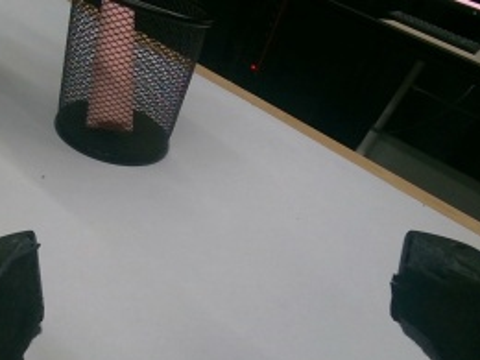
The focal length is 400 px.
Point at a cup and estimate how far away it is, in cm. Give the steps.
Position in the image: (128, 84)
Opposite edges: (64, 70), (186, 87)
Size in pixels = √((186 - 64)² + (87 - 70)²) = 123 px
Physical size ≈ 7.7 cm
Distance from the camera = focal length × physical size / size in pixels = 400 × 7.7 / 123 = 25.0 cm
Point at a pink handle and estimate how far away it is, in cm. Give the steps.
Position in the image: (111, 63)
Opposite edges: (93, 64), (133, 67)
Size in pixels = √((133 - 93)² + (67 - 64)²) = 40 px
Physical size ≈ 2.4 cm
Distance from the camera = focal length × physical size / size in pixels = 400 × 2.4 / 40 = 24.0 cm
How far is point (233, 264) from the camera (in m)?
0.224
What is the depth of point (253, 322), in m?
0.195
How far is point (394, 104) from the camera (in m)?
1.483
